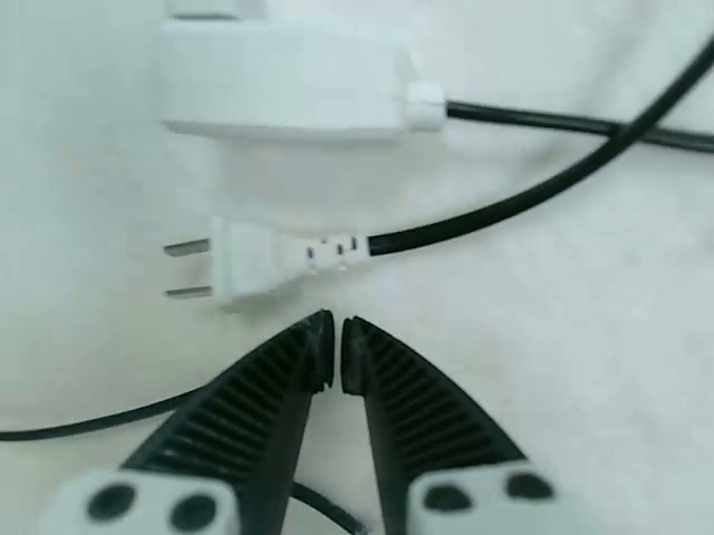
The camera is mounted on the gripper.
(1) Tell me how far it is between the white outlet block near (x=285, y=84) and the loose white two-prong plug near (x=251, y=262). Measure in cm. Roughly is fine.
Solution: 6 cm
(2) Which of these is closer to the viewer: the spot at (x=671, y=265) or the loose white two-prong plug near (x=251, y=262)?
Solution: the spot at (x=671, y=265)
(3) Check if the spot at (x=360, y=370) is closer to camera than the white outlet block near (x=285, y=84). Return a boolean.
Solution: false
